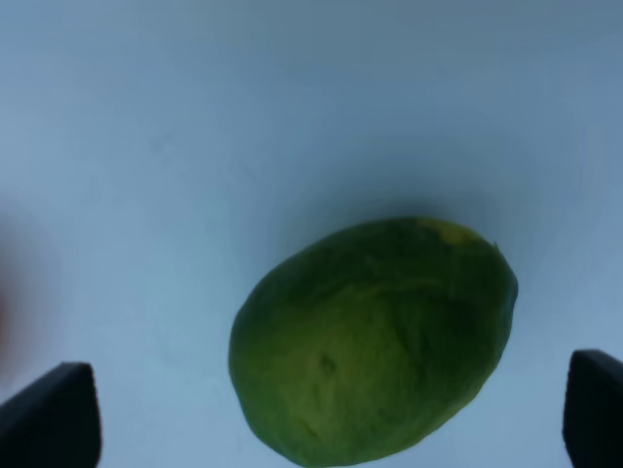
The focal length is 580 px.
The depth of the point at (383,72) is 18.5 centimetres.
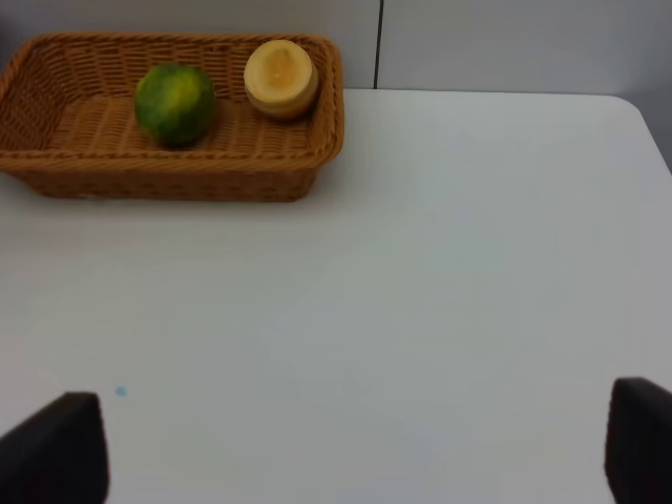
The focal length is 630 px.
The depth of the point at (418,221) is 52.3 centimetres.
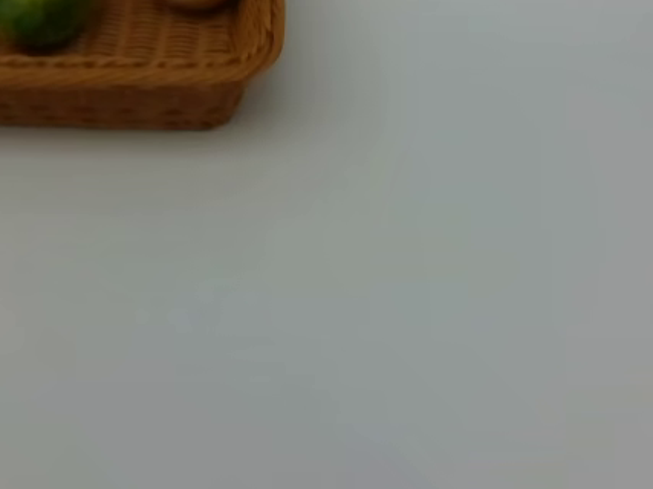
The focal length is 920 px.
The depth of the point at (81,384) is 41.7 centimetres.
